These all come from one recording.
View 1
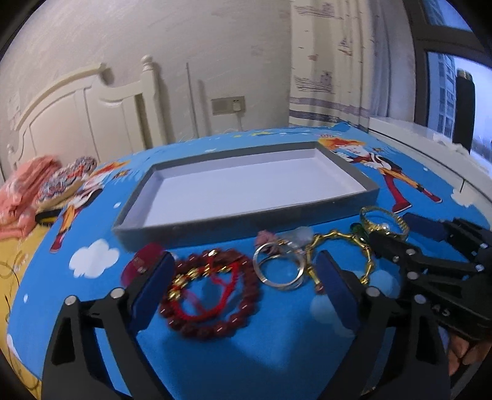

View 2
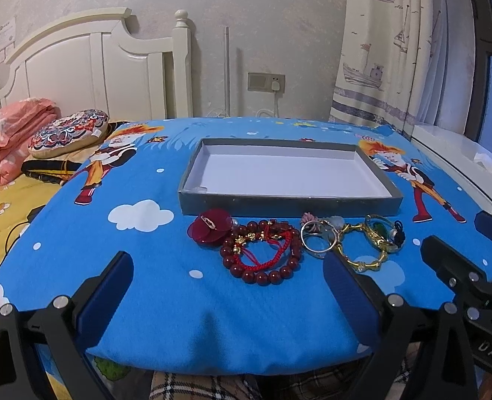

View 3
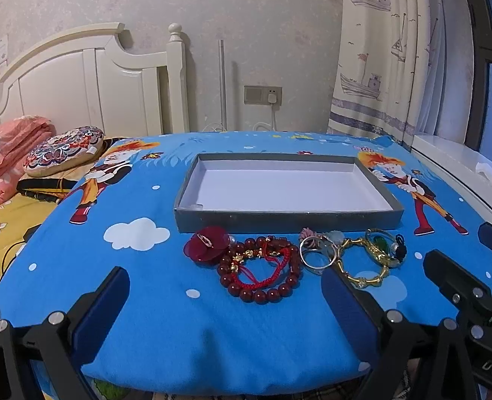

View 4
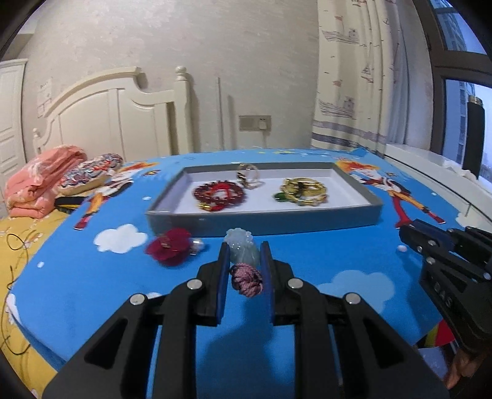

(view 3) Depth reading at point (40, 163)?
22.3 in.

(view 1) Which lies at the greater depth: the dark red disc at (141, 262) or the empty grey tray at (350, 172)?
The empty grey tray.

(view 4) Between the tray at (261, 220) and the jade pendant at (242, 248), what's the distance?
3.3 in.

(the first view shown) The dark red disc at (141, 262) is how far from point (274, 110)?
40.3 in.

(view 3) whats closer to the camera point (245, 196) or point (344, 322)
Point (344, 322).

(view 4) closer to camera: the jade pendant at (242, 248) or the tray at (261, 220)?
The jade pendant.

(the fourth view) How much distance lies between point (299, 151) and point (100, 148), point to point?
46.6 in.

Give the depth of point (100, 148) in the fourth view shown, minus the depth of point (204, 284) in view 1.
31.1 in.

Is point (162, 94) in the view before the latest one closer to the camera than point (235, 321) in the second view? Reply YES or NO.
NO.

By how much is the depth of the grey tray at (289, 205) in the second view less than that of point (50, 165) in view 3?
12.8 in.

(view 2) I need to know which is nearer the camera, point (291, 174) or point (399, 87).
Point (291, 174).

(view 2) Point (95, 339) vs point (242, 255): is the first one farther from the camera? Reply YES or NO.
NO.

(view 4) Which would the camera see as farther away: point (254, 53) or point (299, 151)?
Point (254, 53).

